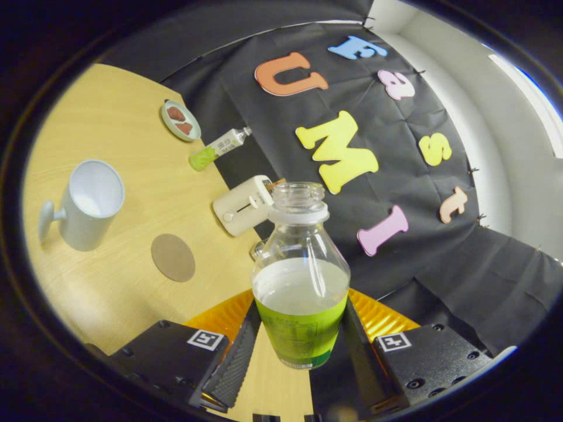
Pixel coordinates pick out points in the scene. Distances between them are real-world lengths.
From point [433, 133] to point [247, 166] it is ninety-two centimetres.
Going straight from point [158, 280] to point [278, 155] covers sixty-five centimetres.
From the camera's viewpoint, the closer of point [158, 280] and point [350, 306] is point [350, 306].
